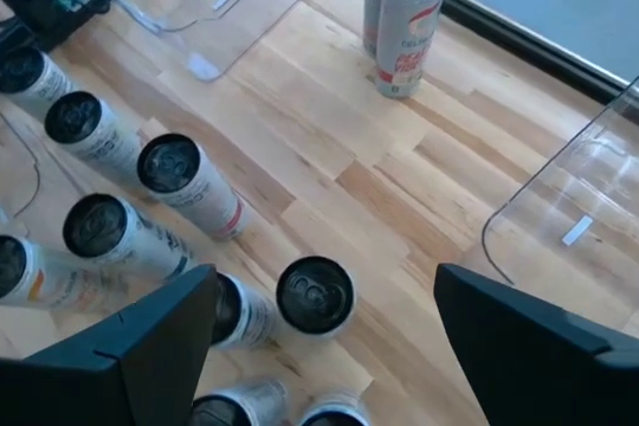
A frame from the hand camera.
Is the white can located at x=181, y=176 sitting left or right of the fingertips?
(A) right (B) left
B
The white can located at x=181, y=176 is how far from the camera?
(A) 43.7 cm (B) 31.0 cm
B
How far is it from the fingertips to the soda can located at x=115, y=238?
(A) 11.2 cm (B) 24.3 cm (C) 5.2 cm
B
